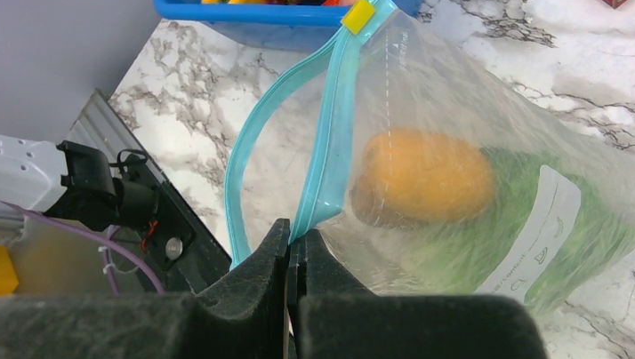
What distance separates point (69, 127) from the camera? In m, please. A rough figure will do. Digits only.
0.70
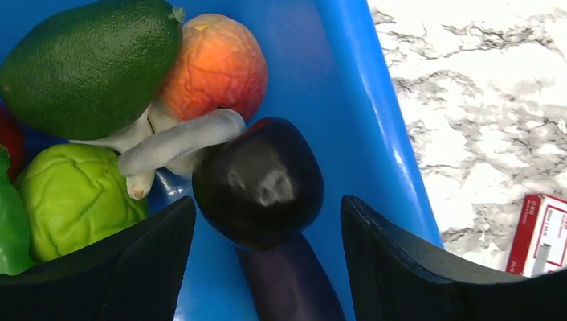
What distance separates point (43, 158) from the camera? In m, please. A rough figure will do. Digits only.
0.17
